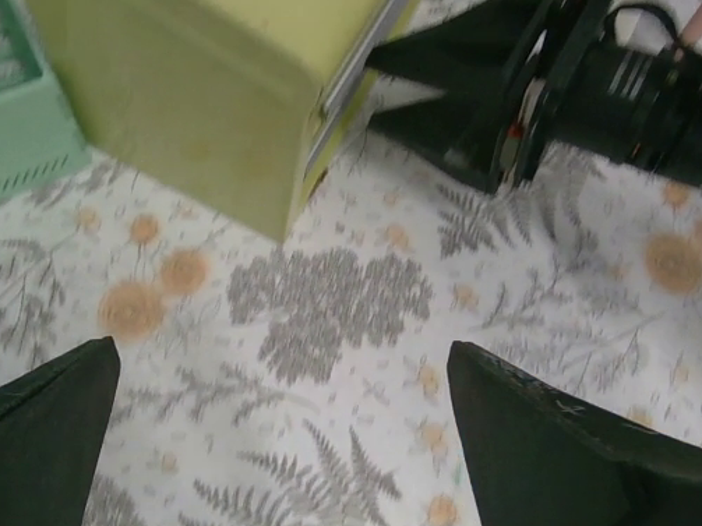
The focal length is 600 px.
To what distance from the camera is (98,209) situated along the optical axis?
1.235 ft

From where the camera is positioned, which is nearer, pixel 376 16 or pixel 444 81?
pixel 376 16

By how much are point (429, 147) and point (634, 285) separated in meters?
0.179

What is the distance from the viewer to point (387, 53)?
0.322 metres

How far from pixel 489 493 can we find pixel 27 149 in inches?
12.95

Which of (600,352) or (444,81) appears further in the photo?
(600,352)

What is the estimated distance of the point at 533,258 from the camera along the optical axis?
42.0 cm

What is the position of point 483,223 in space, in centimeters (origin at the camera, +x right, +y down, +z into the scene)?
(8.9, -2.6, 42.2)

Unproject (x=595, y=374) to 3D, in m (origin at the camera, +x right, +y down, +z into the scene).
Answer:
(0.155, 0.072, 0.398)

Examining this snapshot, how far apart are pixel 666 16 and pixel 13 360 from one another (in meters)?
0.406

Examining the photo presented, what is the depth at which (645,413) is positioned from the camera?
39.5 cm

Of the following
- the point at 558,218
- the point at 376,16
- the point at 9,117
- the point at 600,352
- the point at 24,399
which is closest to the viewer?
the point at 24,399

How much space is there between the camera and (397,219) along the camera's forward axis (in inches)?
16.22

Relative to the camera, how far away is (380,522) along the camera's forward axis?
1.126 feet

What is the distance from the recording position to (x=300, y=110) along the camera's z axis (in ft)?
0.851

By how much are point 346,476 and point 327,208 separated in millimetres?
172

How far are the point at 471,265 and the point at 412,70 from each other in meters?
0.146

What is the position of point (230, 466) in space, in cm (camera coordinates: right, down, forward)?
(-7.0, 11.8, 33.8)

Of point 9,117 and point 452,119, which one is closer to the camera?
point 9,117

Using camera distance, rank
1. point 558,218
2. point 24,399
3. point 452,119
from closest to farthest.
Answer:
point 24,399, point 452,119, point 558,218

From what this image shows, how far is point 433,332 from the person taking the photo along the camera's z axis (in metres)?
0.389

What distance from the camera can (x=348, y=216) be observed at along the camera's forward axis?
16.00 inches

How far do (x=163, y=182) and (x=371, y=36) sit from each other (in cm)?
17.3
